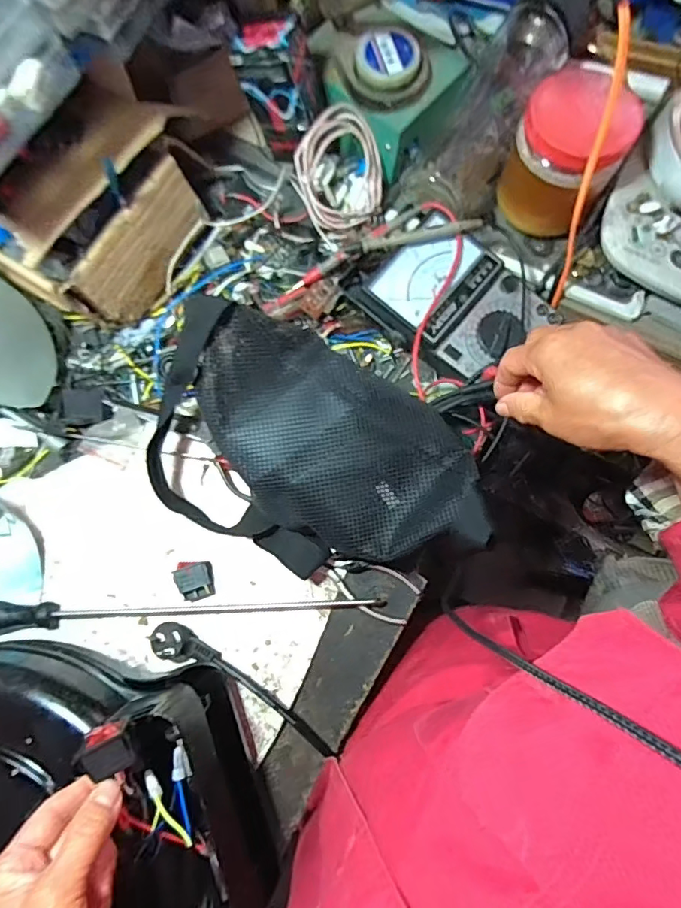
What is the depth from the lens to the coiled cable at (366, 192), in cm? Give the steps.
Edges: (341, 102), (341, 241)
Real span parallel to the image plane ≈ 13.6 cm
Span in pixels = 241 - 102 = 139 px
Focal length ≈ 500 px
Depth = focal length · real span / span in pixels = 500 · 13.6 / 139 = 48.9 cm
